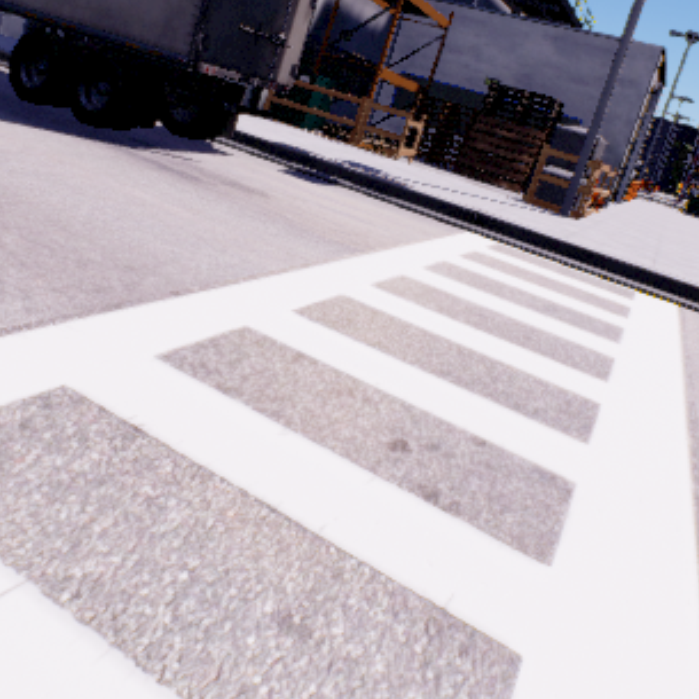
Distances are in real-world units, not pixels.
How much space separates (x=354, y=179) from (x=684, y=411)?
7.38m

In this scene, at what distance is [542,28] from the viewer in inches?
852

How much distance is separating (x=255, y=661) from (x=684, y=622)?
1648 millimetres

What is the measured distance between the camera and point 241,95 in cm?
1135

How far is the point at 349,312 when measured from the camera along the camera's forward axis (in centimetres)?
511

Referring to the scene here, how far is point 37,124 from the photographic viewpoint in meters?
8.44

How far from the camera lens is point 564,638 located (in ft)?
8.45

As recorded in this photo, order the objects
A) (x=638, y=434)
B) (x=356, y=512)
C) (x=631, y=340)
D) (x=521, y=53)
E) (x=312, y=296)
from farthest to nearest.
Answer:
(x=521, y=53)
(x=631, y=340)
(x=312, y=296)
(x=638, y=434)
(x=356, y=512)

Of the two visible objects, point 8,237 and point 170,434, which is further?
point 8,237

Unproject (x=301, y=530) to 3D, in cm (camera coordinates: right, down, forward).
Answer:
(-17, 58, 261)

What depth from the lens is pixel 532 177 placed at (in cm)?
1559

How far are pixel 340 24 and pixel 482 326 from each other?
55.2ft

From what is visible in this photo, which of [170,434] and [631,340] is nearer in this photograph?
[170,434]

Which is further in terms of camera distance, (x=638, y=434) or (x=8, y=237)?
(x=638, y=434)

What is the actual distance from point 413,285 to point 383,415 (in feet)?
9.65

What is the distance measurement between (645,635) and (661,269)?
925 cm

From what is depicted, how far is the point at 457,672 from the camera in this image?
2.26 metres

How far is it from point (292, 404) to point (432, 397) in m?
0.95

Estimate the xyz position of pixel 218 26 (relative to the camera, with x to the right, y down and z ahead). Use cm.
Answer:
(-168, -415, 873)

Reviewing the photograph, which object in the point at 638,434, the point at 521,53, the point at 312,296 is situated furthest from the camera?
the point at 521,53

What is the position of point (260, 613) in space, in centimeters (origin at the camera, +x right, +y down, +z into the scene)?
(-26, 70, 220)

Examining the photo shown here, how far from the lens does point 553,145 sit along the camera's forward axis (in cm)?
1640

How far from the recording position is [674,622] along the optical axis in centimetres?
288
